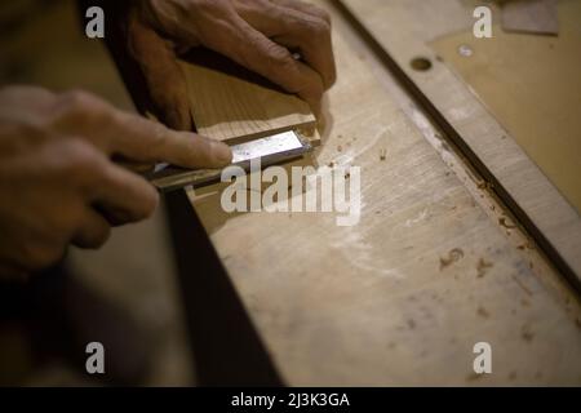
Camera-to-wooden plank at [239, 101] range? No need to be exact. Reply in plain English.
Seen from the camera, the wooden plank at [239, 101] lies at a depth of 37 cm.
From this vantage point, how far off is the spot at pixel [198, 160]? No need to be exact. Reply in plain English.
The image puts the spot at pixel [198, 160] at a depth of 33 cm.
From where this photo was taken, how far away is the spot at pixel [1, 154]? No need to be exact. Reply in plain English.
Judging by eye, the spot at pixel [1, 154] is 30 cm from the camera.
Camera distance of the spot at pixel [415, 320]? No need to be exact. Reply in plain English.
The camera is separated from the spot at pixel [415, 320] by 31 cm.
